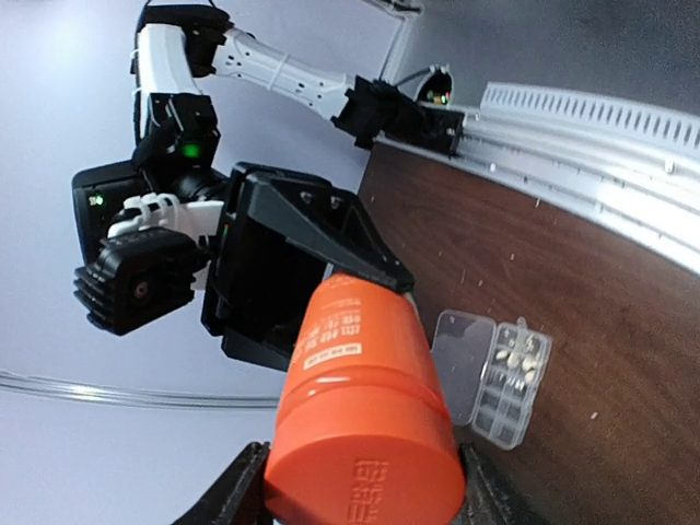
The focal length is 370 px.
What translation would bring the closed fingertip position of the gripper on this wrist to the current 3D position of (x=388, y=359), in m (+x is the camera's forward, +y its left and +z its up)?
(0.004, -0.007, 0.030)

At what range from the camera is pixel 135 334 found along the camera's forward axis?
2.413ft

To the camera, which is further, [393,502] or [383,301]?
[383,301]

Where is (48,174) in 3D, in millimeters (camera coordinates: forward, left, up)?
(519, 603, 192)

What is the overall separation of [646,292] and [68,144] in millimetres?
881

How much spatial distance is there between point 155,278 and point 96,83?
641mm

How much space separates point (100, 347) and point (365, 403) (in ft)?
2.933

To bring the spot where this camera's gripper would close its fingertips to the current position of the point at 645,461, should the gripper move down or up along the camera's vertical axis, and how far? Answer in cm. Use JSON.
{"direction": "down", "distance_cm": 10.8}

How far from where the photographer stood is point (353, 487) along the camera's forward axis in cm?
7.3

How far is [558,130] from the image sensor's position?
1.132 feet

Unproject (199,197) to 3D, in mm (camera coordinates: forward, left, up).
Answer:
(219, 103, 49)

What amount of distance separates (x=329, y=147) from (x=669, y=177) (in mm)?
627

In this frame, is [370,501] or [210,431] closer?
[370,501]

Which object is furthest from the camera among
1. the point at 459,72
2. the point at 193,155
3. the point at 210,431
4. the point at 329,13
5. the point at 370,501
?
the point at 210,431

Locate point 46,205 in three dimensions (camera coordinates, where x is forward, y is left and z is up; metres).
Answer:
(0.539, 0.622, 0.136)

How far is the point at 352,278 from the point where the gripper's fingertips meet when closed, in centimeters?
7.9

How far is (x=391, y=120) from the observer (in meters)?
0.503

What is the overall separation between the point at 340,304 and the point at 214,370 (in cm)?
85.1

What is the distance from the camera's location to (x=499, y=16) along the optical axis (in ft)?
1.392

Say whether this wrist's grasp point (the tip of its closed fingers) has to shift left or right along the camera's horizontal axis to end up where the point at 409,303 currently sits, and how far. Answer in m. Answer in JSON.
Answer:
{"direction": "right", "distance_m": 0.019}

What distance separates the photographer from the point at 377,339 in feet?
0.350

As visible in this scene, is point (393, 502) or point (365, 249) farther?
point (365, 249)

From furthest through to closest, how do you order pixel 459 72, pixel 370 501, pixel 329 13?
pixel 329 13, pixel 459 72, pixel 370 501

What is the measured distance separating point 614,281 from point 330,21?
671 millimetres

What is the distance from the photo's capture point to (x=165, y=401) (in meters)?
0.818

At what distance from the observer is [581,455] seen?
0.279 meters

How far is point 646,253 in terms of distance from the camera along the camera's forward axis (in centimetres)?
25.6
